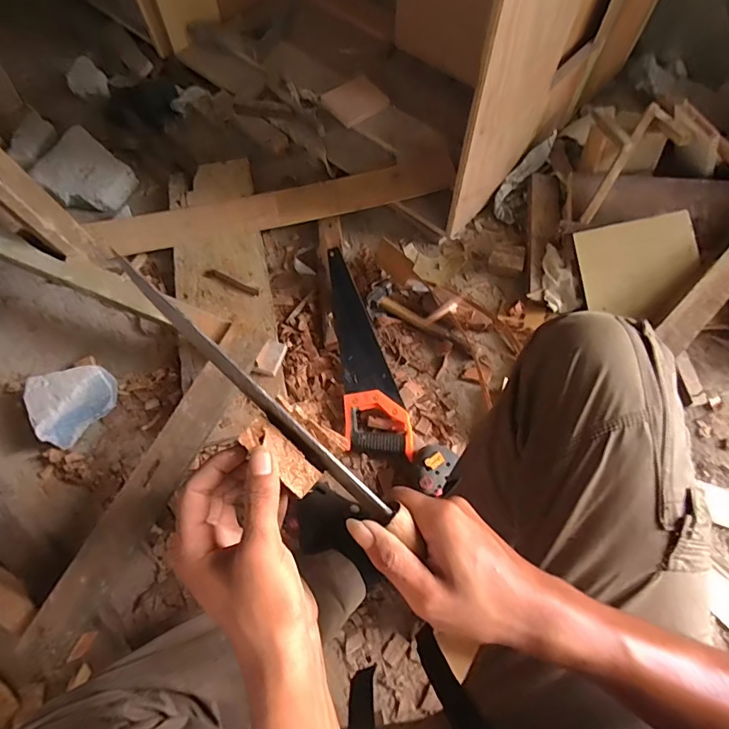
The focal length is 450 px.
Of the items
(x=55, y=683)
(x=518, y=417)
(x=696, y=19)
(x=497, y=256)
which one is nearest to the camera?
(x=518, y=417)

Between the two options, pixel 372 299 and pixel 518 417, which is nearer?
pixel 518 417

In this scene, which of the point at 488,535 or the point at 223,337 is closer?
the point at 488,535

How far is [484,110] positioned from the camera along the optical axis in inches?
27.47

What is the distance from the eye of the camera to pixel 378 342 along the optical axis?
883 mm

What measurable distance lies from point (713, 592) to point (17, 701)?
3.514 feet

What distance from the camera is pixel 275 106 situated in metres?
1.069

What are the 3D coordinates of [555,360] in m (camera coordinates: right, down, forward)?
(0.178, -0.004, 0.418)

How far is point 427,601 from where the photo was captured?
0.271 meters

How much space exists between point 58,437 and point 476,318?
30.87 inches

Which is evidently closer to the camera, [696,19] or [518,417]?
[518,417]

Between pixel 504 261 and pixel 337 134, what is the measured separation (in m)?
0.493

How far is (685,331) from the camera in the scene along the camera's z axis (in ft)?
2.637

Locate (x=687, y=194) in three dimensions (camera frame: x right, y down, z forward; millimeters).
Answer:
(627, -329, 870)

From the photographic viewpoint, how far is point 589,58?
92.7cm

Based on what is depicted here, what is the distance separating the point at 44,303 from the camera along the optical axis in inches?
37.07

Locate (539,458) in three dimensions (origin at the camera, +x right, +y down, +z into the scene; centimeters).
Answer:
(17.0, 9.1, 43.4)

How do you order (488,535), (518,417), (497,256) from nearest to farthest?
(488,535), (518,417), (497,256)

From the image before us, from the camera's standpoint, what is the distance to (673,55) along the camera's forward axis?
1140 mm

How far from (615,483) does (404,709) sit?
0.517 m

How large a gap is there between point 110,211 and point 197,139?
0.902ft

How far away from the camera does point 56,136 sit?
3.550 feet

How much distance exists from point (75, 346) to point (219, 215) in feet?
1.311
